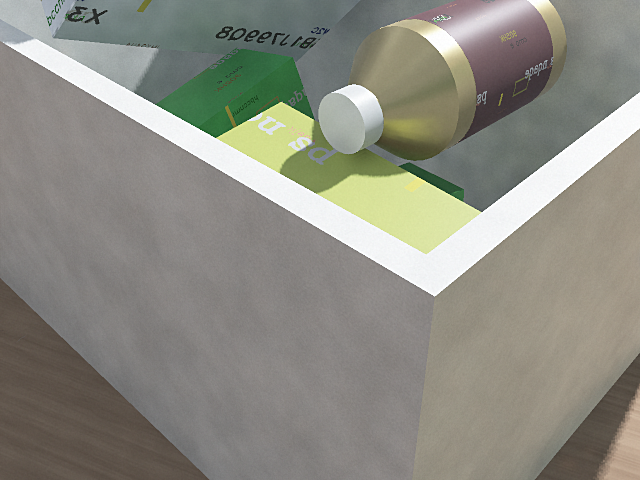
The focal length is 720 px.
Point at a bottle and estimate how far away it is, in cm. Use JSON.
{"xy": [445, 76], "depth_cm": 33.7}
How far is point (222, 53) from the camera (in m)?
0.51
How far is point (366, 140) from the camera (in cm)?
33.3
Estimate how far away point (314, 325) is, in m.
0.24
